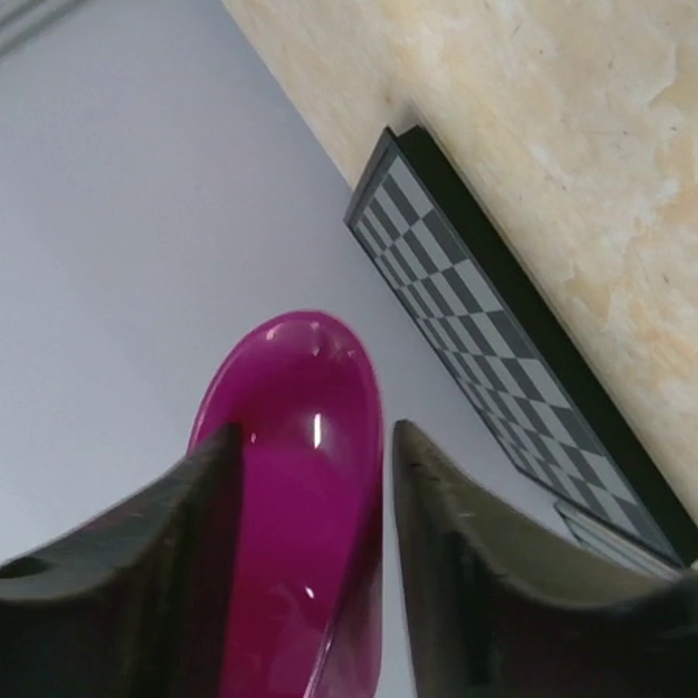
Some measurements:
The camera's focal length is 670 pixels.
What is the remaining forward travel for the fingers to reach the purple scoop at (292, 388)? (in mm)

14 millimetres

